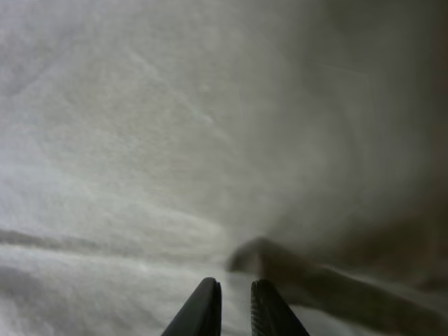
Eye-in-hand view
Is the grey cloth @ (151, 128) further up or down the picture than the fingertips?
Up.
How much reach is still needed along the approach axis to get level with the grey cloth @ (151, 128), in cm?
About 3.2cm.
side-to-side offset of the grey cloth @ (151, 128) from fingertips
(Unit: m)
0.027m left.
